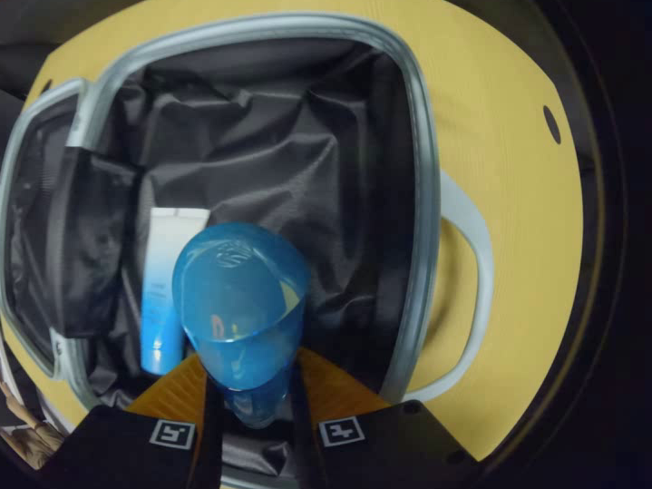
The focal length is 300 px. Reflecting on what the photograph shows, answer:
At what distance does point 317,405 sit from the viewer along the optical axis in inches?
3.42

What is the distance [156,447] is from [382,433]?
0.061 m

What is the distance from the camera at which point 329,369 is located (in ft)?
0.373

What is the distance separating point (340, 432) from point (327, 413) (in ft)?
0.053

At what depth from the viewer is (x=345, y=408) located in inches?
3.35

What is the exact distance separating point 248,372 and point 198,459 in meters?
0.036

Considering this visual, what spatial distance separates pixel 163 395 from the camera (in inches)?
3.19

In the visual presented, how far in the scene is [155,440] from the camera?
0.174 feet

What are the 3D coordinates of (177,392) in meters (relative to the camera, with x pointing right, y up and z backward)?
(-0.049, -0.061, -0.084)

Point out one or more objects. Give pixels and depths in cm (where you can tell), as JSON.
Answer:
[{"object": "tube", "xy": [162, 294]}, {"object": "blue bottle", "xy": [241, 308], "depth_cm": 7.1}]

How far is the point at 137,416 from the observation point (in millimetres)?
61

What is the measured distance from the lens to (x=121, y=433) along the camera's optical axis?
51mm

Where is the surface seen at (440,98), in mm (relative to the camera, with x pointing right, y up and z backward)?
(113, 144, -227)

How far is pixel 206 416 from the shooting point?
0.074m
